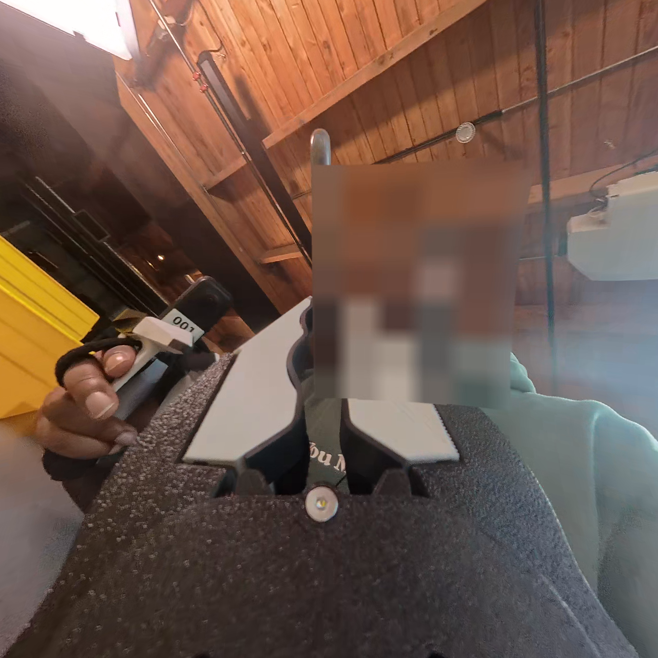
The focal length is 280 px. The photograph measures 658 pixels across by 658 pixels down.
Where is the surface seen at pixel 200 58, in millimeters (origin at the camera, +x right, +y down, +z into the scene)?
(-1107, -2332, 2382)

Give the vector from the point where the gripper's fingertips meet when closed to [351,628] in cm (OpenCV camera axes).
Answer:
(0.3, 5.6, -11.4)

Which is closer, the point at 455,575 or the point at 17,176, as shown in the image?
the point at 455,575

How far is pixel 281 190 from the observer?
302.3 centimetres

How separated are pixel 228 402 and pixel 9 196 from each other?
6.335m

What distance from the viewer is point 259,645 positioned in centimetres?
3.7

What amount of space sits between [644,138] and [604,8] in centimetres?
75.7

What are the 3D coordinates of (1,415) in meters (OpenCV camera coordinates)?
(-0.354, 0.093, 0.298)

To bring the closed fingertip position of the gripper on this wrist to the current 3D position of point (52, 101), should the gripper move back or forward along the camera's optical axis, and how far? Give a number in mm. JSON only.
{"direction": "forward", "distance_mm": 2902}

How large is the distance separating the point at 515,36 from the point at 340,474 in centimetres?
260.7

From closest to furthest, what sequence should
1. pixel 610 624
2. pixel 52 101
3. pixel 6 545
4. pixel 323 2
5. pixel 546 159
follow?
pixel 610 624
pixel 6 545
pixel 546 159
pixel 323 2
pixel 52 101

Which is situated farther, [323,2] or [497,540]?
[323,2]

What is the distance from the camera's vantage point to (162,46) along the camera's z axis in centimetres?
280.3

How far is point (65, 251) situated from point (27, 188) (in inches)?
38.58

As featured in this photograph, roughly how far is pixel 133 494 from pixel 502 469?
0.079m

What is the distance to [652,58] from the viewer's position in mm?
1484

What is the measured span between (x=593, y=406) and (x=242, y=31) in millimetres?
3556

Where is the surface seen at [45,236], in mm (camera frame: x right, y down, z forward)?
(-4555, -1483, 4434)

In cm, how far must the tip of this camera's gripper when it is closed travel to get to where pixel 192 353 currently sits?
11.9

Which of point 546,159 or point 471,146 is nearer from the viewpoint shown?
point 546,159

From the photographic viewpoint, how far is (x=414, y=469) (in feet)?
0.205

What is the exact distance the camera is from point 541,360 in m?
3.103

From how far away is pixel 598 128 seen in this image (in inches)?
69.53

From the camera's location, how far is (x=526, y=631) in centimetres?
3.8

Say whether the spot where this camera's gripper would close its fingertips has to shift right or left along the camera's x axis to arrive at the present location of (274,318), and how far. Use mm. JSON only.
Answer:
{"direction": "left", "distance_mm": 936}

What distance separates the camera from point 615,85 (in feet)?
5.276

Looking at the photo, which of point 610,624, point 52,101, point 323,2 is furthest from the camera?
point 52,101
